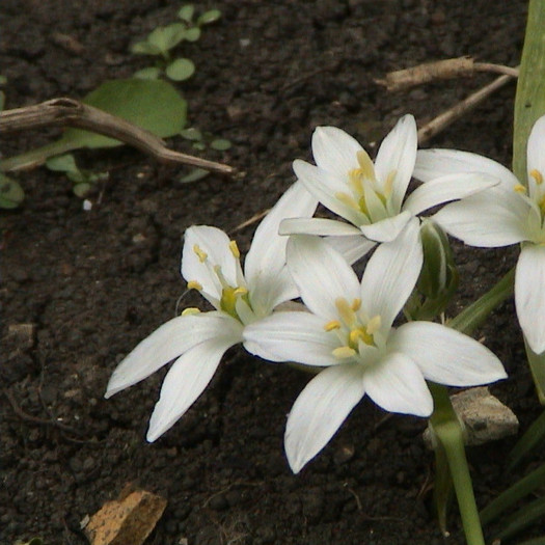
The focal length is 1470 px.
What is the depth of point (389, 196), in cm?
18.3
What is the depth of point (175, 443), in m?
0.213
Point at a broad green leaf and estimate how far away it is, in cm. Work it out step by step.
Location: (133, 109)
Endpoints: (63, 133), (183, 99)
Span in the image = √((183 − 63)² + (133 − 99)²) = 125 px
Actual span ≈ 2.1 cm
Depth = focal length × actual span ÷ span in the image = 1470 × 2.1 ÷ 125 = 24.7 cm
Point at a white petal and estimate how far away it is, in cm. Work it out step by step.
Location: (170, 346)
Endpoints: (106, 387), (228, 316)
Span in the image = √((228 − 106)² + (387 − 316)²) = 141 px
Actual span ≈ 1.8 cm
Depth = focal length × actual span ÷ span in the image = 1470 × 1.8 ÷ 141 = 18.8 cm
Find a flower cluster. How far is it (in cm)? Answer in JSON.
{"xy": [392, 270], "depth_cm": 17.6}
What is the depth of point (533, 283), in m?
0.174
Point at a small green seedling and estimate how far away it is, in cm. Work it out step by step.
Location: (170, 42)
Endpoints: (142, 78), (210, 9)
Span in the image = √((210 − 142)² + (78 − 9)²) = 97 px
Actual span ≈ 1.7 cm
Depth = focal length × actual span ÷ span in the image = 1470 × 1.7 ÷ 97 = 25.8 cm
